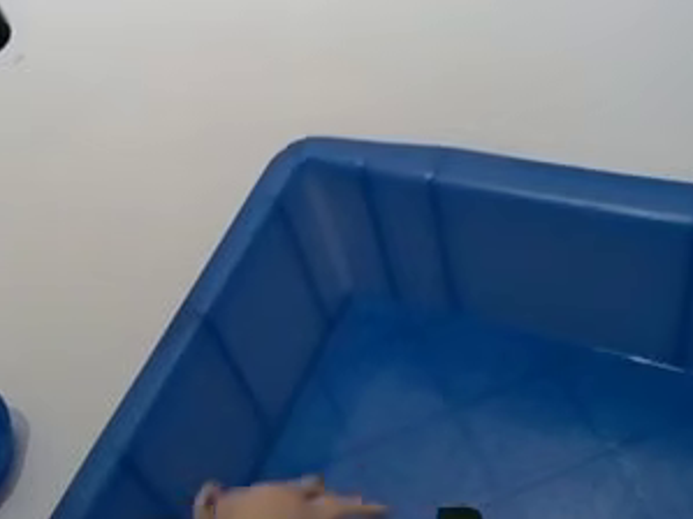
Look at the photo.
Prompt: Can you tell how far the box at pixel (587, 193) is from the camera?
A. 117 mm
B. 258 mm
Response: B.

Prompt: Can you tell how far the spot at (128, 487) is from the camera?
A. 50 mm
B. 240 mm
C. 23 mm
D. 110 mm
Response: B.

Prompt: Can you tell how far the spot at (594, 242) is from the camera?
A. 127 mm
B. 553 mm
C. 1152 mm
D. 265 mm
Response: D.

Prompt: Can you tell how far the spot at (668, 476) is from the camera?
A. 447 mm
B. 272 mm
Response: B.

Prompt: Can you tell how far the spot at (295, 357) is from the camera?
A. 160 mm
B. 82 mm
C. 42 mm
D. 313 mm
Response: D.

